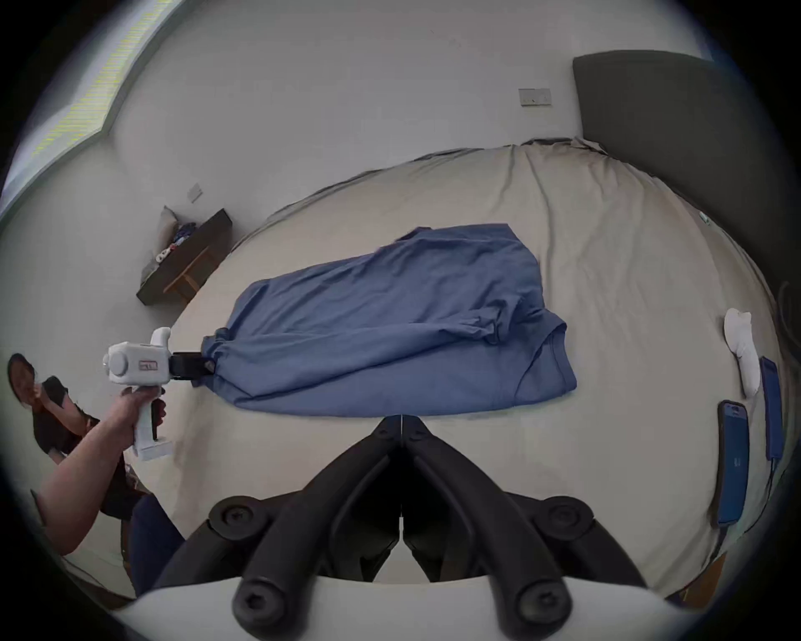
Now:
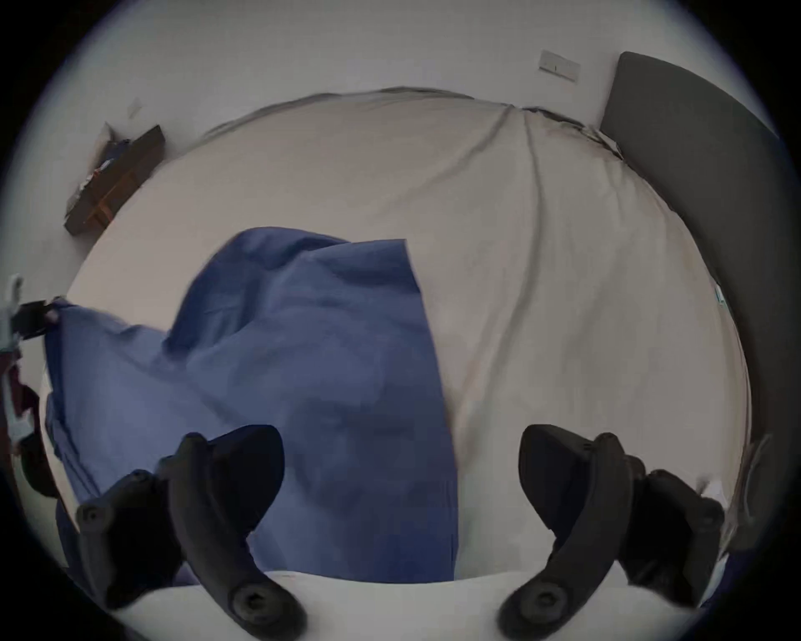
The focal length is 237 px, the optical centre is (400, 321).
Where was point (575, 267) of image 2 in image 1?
[572, 230]
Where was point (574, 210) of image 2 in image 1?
[568, 205]
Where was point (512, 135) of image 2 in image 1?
[521, 170]
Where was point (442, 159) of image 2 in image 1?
[489, 200]
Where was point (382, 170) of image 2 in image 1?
[461, 213]
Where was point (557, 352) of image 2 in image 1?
[572, 259]
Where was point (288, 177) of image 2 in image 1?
[405, 224]
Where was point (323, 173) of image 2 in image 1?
[428, 219]
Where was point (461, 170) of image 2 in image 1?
[501, 203]
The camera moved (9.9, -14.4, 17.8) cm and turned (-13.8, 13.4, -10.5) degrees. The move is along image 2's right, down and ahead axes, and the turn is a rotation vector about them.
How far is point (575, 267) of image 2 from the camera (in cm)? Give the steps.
In image 1: (572, 230)
Lens distortion: too large to triangulate
Depth by eye ≈ 17.3 cm
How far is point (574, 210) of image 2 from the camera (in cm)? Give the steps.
In image 1: (568, 205)
Lens distortion: too large to triangulate
Depth by eye ≈ 21.9 cm
